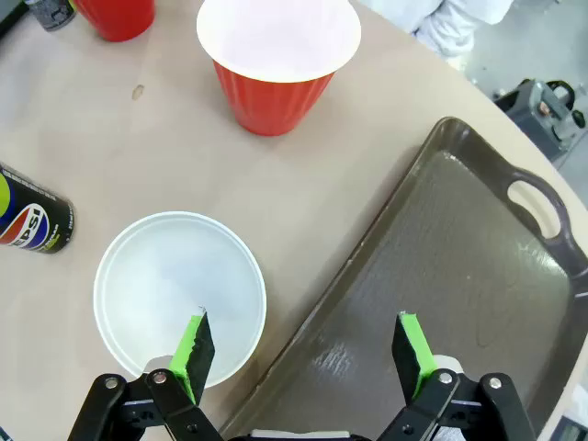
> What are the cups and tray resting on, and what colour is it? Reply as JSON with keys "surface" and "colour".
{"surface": "table", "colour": "beige"}
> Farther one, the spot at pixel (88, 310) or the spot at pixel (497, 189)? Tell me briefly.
The spot at pixel (497, 189), I'd say.
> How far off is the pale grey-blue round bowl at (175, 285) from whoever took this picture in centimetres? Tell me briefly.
24.0 centimeters.
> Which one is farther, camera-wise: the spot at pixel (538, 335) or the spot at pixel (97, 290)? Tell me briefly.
It's the spot at pixel (538, 335).
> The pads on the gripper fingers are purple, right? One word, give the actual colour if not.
Green
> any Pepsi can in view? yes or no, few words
Yes, at the left edge.
